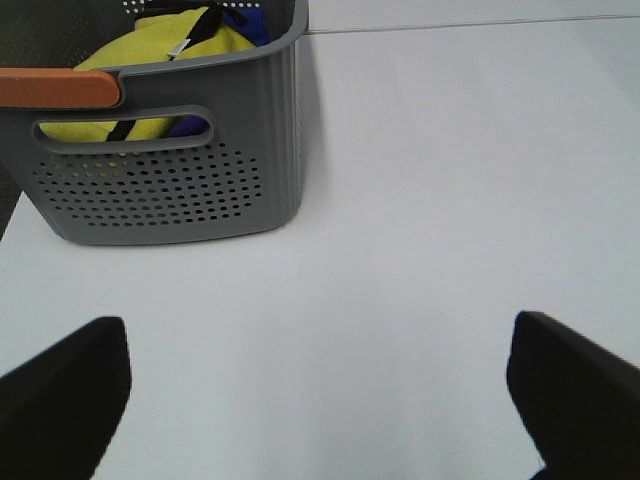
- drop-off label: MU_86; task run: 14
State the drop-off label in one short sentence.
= The drop-off label is MU_86.
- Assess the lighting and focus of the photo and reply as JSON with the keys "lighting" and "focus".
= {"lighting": "bright and even", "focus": "mostly sharp"}
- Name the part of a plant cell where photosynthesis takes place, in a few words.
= The chloroplast
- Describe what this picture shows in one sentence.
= A grey basket with an orange handle, holding yellow, black and blue fabric, sits on a plain white surface, with two dark gripper fingers at the bottom corners.
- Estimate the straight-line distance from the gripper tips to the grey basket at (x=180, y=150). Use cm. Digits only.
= 25.2
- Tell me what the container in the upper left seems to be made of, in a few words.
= Moulded plastic
